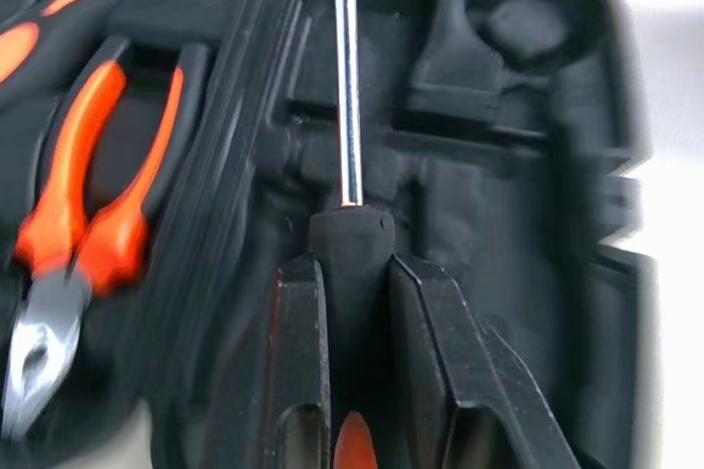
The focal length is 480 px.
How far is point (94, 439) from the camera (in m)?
0.131
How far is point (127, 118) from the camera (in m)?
0.175
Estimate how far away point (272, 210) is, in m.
0.160
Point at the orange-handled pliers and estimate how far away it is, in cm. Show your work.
Pixel: (78, 260)
Edge pixels: (31, 214), (143, 255)
Apparent size = √((143 − 31)² + (255 − 214)²) = 119 px
Physical size ≈ 3.9 cm
Distance = focal length × physical size ÷ apparent size = 480 × 3.9 ÷ 119 = 15.7 cm
